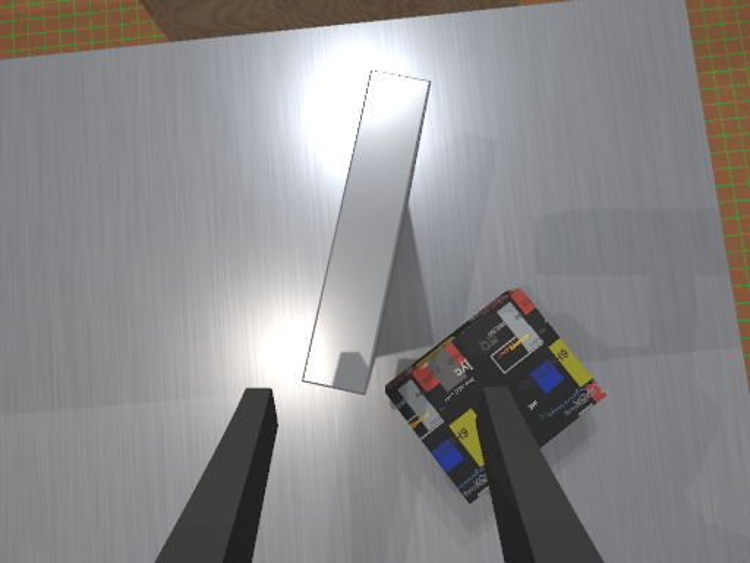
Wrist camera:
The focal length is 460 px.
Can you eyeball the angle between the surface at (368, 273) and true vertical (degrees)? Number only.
90
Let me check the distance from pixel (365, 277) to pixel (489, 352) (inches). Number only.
6
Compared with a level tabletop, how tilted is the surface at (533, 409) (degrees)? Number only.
0
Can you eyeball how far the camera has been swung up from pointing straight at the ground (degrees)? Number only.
5
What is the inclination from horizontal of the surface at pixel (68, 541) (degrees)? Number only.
0
